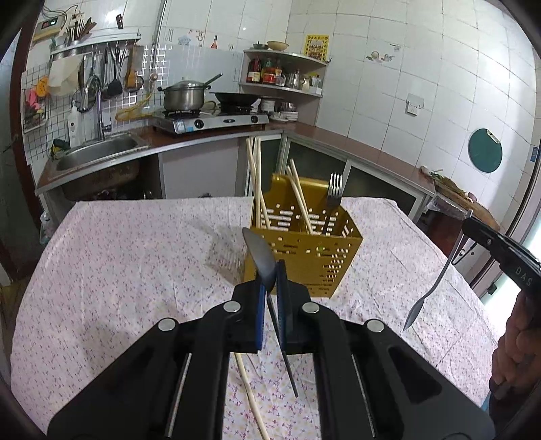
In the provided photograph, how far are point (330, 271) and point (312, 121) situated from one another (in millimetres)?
1847

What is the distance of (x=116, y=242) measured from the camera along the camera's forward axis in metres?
0.330

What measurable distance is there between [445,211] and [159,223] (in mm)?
1433

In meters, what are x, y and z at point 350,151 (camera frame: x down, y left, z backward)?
(-0.409, -0.509, -1.214)

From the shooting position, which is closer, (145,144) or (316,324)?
(316,324)

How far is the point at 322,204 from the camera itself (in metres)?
0.318

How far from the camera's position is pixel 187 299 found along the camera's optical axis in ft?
0.914

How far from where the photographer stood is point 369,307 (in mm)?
314

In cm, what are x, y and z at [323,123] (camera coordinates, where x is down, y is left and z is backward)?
(-85.7, -49.8, -176.7)

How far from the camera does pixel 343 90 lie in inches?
59.62

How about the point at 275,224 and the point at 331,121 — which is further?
the point at 331,121

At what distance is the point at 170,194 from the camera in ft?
3.324

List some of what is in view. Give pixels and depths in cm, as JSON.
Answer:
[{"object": "loose chopstick", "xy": [250, 392], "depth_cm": 18.3}, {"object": "yellow utensil holder", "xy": [306, 252], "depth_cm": 27.0}, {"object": "metal spoon", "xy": [260, 257], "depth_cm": 11.3}, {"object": "metal fork", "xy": [333, 199], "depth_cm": 30.7}]

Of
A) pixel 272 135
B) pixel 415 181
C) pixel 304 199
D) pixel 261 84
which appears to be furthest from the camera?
pixel 261 84

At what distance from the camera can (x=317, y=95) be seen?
160.6 cm

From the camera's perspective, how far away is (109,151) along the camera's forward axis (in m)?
0.863

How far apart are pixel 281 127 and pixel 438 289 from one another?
140.9 centimetres

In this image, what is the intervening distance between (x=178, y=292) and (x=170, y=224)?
0.564 ft
